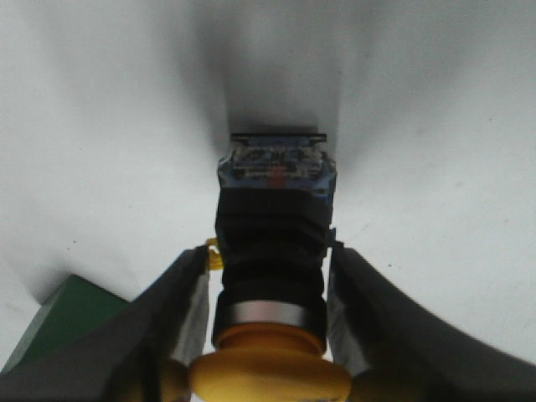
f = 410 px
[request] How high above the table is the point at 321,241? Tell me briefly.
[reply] Measured up from the table, the point at 321,241 is at 4.3 cm.
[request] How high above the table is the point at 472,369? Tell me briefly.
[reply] The point at 472,369 is 8.8 cm above the table.
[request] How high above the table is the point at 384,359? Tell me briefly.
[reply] Measured up from the table, the point at 384,359 is at 8.1 cm.
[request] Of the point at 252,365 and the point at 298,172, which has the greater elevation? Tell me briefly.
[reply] Of the point at 252,365 and the point at 298,172, the point at 252,365 is higher.
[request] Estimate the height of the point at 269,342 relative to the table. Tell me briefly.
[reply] The point at 269,342 is 7.3 cm above the table.
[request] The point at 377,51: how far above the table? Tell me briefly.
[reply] The point at 377,51 is 0.0 cm above the table.
